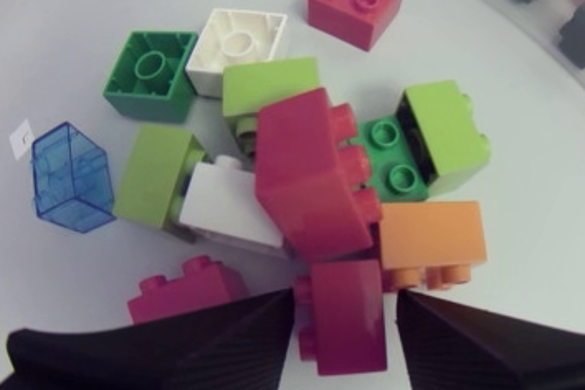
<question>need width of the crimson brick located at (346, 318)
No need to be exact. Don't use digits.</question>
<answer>two centimetres</answer>
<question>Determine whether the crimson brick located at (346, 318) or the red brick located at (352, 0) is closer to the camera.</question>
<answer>the crimson brick</answer>
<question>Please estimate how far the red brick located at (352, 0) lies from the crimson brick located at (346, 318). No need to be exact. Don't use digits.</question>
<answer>twelve centimetres</answer>
